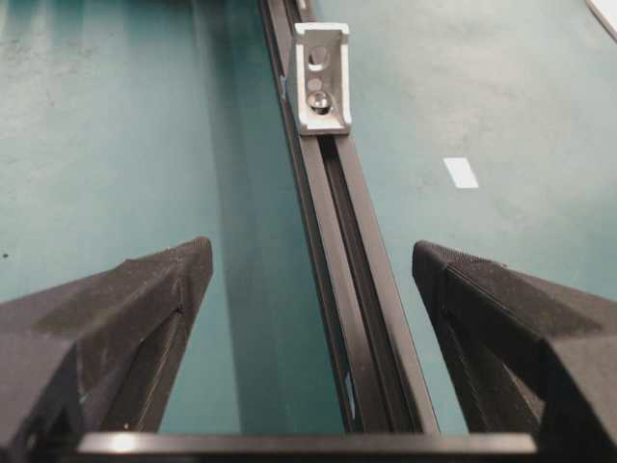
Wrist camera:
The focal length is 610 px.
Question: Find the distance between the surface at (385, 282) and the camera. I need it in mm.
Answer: About 177 mm

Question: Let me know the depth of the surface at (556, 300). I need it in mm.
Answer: About 110 mm

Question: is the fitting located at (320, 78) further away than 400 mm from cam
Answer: No

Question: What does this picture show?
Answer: It shows a gripper's two dark fingers on either side of a grooved bar with a silver bracket on it, above a green surface.

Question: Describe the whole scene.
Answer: A dark grooved metal bar runs across a green surface, with a small silver bracket attached to it near the top of the view. Two dark gripper fingers reach in from the lower left and lower right. A small white rectangular mark shows on the green surface to the right of the bar.

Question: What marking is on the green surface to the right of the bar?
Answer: A small white rectangle

